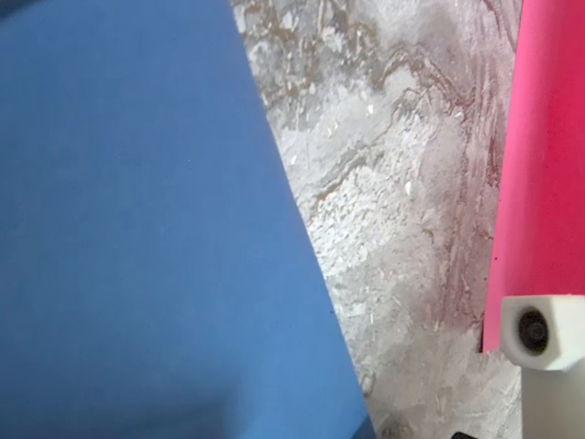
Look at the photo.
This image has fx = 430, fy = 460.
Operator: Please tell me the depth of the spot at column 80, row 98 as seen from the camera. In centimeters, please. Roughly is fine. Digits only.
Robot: 8
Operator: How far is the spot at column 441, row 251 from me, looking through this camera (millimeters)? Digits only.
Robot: 234
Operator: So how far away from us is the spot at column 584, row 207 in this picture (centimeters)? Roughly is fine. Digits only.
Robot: 32
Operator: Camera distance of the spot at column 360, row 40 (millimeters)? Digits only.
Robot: 159
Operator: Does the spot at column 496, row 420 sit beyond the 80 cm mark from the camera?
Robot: no
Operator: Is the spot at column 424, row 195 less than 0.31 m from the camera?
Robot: yes
